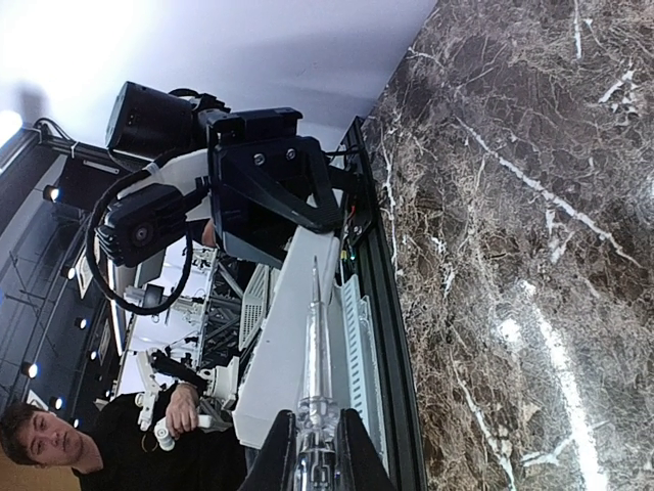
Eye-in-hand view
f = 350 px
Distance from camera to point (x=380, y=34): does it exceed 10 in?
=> Yep.
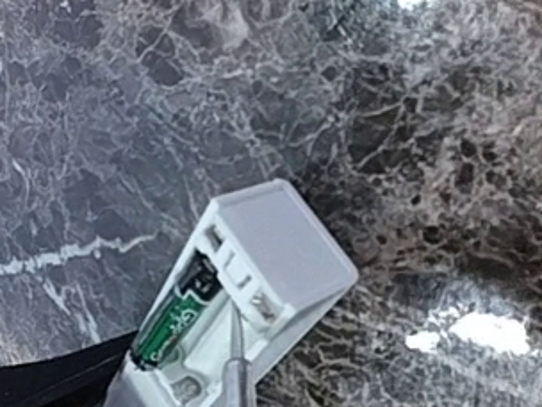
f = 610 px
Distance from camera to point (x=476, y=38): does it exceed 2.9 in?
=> Yep.
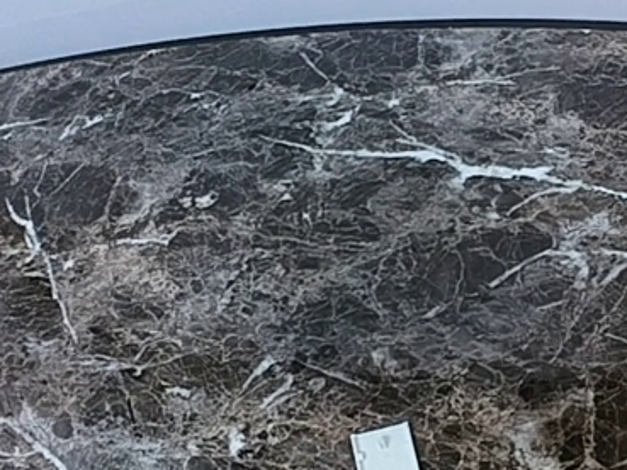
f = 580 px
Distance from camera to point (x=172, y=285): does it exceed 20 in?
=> Nope.
